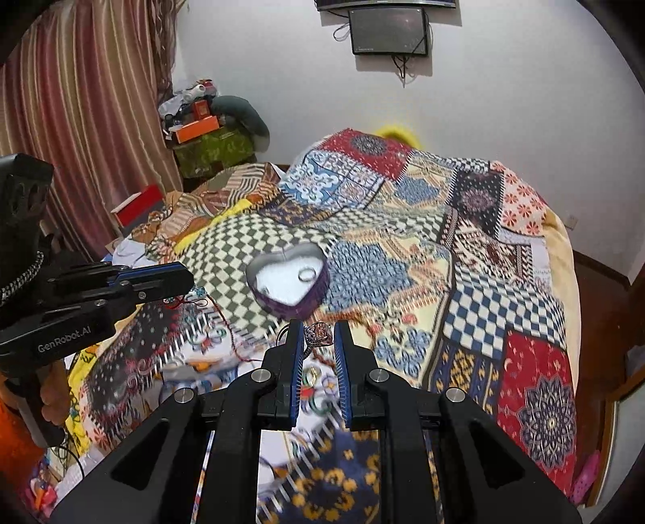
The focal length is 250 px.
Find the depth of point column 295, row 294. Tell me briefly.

Somewhere near 10.9 in.

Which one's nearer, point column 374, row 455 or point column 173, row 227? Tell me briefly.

Point column 374, row 455, I think.

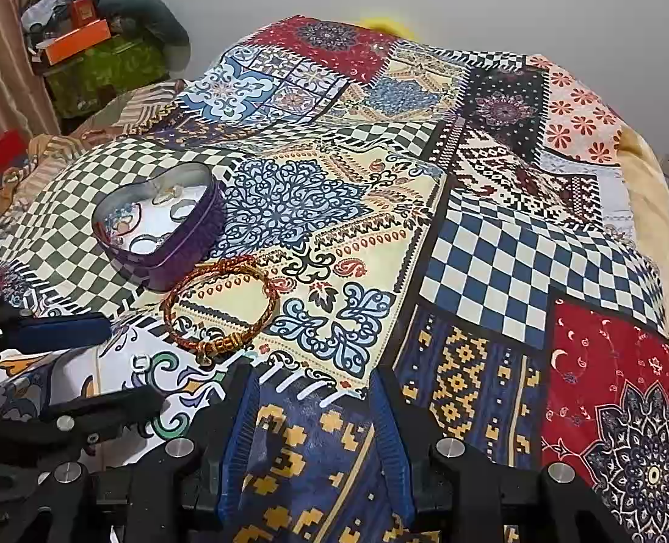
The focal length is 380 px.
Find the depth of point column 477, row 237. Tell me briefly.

Somewhere near 9.0 in.

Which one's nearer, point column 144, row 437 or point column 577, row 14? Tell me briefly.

Point column 144, row 437, I think.

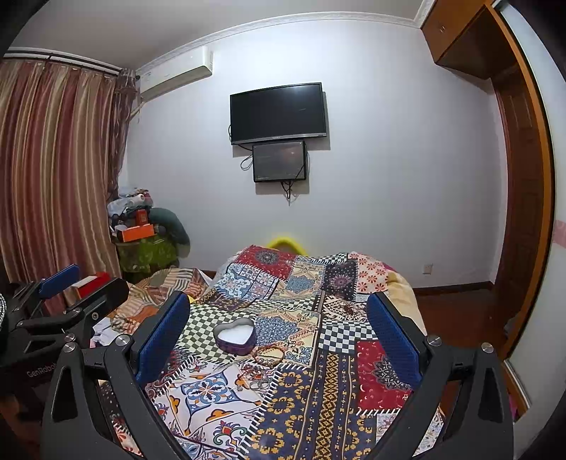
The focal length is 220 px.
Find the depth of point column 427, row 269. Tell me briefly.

Somewhere near 58.8 in.

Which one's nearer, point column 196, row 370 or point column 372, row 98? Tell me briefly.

Point column 196, row 370, I think.

